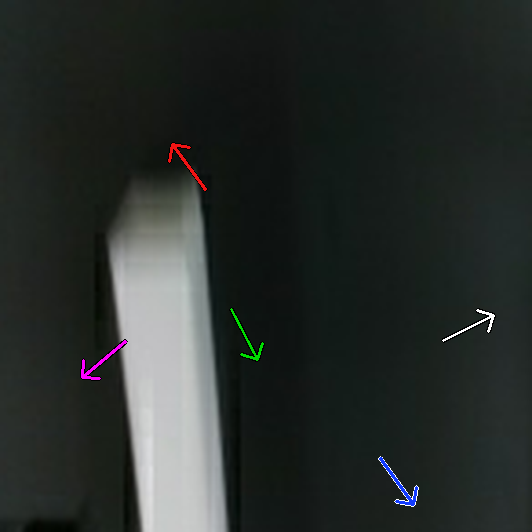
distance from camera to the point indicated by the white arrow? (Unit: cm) 19.5 centimetres.
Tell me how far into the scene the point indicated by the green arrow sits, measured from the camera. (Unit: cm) 19.9 centimetres.
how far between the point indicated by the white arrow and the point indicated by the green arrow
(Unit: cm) 8.2 centimetres.
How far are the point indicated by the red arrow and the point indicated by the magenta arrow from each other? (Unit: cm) 5.6 centimetres.
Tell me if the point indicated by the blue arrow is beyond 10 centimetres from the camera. Yes.
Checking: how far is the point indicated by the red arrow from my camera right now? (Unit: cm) 18.7 centimetres.
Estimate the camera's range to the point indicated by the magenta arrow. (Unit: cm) 20.2 centimetres.
